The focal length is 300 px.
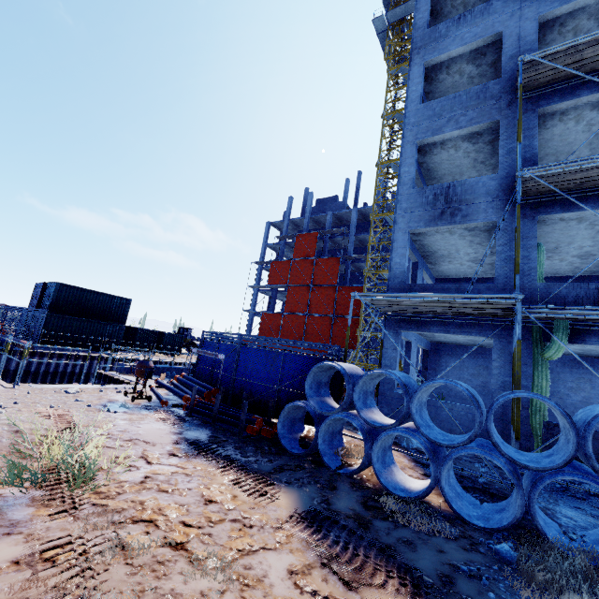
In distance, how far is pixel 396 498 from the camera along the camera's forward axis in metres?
5.50

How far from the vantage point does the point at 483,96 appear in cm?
1145

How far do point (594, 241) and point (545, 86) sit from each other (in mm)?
5998

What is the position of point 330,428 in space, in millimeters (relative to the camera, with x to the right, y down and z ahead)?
(736, 3021, 7031)

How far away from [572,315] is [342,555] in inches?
296

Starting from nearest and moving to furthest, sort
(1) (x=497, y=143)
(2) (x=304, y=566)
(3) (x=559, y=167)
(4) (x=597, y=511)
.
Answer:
(2) (x=304, y=566) < (4) (x=597, y=511) < (3) (x=559, y=167) < (1) (x=497, y=143)

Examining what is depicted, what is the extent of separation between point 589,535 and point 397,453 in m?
3.70

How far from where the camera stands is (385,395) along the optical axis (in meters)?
10.8

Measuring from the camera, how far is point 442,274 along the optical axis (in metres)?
17.8

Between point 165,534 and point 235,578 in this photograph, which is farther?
point 165,534

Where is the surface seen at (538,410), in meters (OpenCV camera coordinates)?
(6.72, 3.12, 8.42)

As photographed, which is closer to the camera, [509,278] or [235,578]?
[235,578]

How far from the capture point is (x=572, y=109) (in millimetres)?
10656

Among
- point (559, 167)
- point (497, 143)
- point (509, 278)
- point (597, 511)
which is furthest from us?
point (497, 143)

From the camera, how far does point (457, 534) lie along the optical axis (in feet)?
14.8

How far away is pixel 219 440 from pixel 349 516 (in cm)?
378

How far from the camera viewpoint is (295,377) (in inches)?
365

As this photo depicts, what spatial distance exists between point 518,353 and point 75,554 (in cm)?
787

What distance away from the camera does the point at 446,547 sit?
4.20 meters

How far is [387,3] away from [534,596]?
4448cm

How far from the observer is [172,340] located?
33.5 meters

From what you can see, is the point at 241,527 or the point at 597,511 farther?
the point at 597,511

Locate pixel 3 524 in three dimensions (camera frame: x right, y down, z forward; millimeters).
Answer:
(-3400, 2583, 3438)
